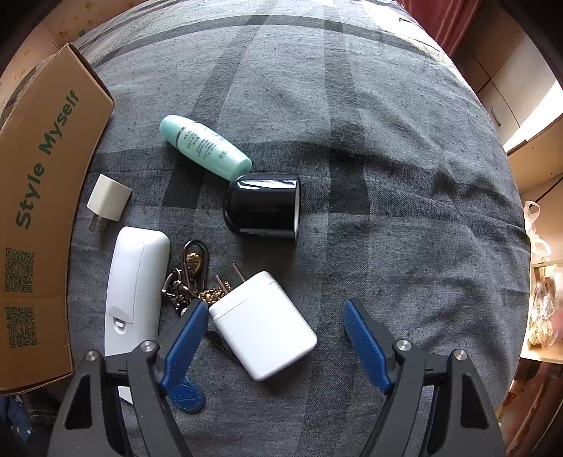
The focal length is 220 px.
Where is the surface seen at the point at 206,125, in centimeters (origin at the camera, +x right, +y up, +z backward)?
(-5.7, 9.5, -14.9)

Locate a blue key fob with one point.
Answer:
[187,399]

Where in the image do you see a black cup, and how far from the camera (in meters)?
(262, 207), 0.107 meters

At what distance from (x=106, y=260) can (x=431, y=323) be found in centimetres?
24.3

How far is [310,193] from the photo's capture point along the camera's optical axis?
134 millimetres

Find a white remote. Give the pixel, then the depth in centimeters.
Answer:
[135,281], 11.8 centimeters

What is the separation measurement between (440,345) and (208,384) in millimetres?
162

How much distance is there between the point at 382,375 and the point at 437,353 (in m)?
0.095

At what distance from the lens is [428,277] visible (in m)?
0.119

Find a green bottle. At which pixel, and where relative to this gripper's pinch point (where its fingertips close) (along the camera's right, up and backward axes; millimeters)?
(206, 146), offset (-47, 99, 5)

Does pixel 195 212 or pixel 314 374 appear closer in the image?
pixel 314 374

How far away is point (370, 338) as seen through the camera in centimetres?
7.8

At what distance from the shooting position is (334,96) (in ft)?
0.505

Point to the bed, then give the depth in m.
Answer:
(387, 141), 0.143 m

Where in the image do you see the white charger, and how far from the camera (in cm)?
[264, 323], 10.5 cm

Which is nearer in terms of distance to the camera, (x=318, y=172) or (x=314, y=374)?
(x=314, y=374)

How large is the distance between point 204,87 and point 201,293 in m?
0.186

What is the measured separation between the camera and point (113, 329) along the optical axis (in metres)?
0.111

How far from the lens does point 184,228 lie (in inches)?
5.30

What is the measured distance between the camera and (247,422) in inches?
4.22

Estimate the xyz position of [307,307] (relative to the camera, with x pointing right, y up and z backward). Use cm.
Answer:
(1.8, -3.7, -12.4)

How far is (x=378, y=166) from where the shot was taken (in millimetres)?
138
